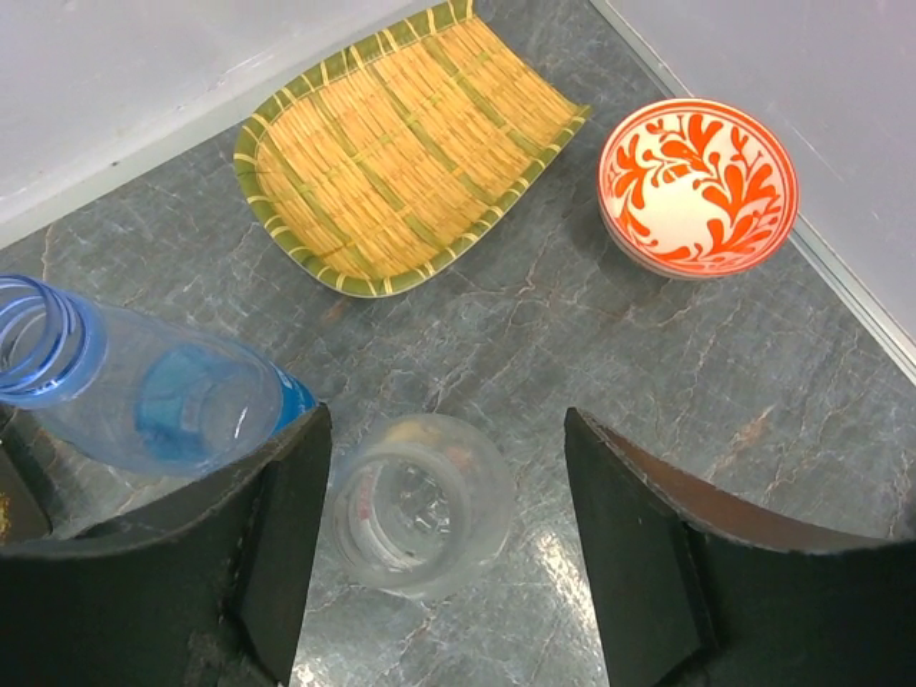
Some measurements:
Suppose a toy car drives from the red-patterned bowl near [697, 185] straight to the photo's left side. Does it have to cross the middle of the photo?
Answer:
yes
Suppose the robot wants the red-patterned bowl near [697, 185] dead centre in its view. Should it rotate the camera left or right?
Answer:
right
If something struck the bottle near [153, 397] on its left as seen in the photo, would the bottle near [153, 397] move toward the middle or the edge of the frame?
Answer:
the middle
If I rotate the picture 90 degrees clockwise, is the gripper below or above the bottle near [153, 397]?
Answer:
below
